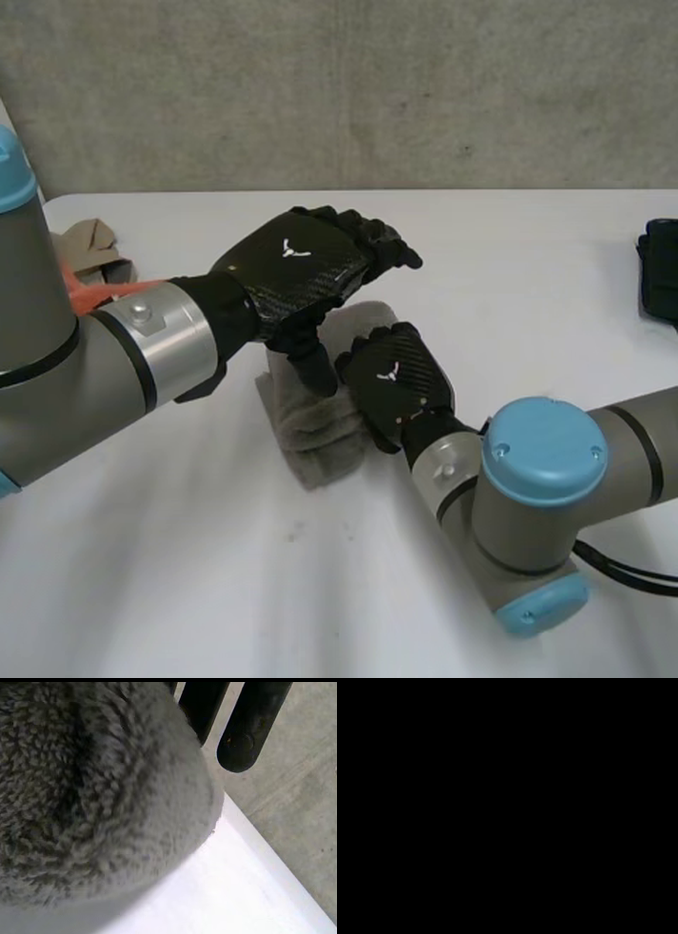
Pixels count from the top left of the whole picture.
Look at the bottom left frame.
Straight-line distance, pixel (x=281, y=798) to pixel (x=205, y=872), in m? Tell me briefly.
approx 0.385m
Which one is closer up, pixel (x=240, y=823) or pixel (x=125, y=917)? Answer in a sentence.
Pixel (x=125, y=917) is closest.
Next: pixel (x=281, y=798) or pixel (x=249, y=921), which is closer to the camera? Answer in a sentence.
Pixel (x=249, y=921) is the nearer one.
